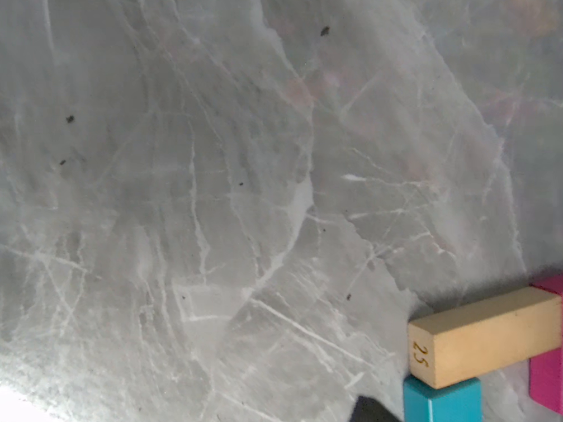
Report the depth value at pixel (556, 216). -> Roughly 235 mm.
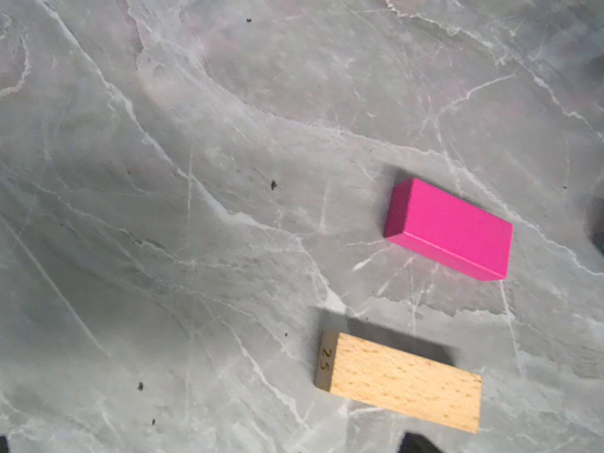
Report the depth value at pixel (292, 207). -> Roughly 200 mm.
